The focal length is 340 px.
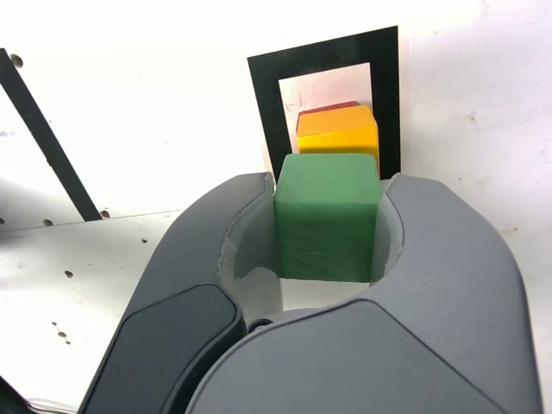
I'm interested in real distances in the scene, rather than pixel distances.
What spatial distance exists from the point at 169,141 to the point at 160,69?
0.054 m

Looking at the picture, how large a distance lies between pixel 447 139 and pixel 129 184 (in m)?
0.254

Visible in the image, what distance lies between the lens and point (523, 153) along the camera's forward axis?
238mm

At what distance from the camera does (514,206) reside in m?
0.259

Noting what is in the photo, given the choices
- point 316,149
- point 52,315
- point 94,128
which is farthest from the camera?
point 52,315

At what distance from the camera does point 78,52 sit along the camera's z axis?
235 mm

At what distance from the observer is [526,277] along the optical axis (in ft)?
0.959

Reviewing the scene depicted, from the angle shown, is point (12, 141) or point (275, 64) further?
point (12, 141)

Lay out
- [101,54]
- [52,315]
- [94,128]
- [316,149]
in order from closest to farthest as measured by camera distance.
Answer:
[316,149]
[101,54]
[94,128]
[52,315]

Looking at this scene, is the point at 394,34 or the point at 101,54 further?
the point at 101,54

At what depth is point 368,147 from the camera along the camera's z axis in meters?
0.168

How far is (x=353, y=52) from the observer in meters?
0.216

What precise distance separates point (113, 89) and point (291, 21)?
137 millimetres

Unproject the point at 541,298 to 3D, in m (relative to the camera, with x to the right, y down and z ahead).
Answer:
(0.242, 0.083, 0.302)

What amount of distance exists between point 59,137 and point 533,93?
0.349 m

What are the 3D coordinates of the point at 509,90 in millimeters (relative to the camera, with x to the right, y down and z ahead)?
(154, -76, 217)

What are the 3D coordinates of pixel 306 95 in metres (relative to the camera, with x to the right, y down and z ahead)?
(0.023, -0.078, 0.234)

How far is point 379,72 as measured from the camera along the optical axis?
0.221 m

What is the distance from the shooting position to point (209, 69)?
0.232 meters

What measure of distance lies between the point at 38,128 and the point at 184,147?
0.399 ft

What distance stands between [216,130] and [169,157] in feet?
0.155

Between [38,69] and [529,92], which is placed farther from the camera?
[38,69]

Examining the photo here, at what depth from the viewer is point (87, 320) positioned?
1.311 feet
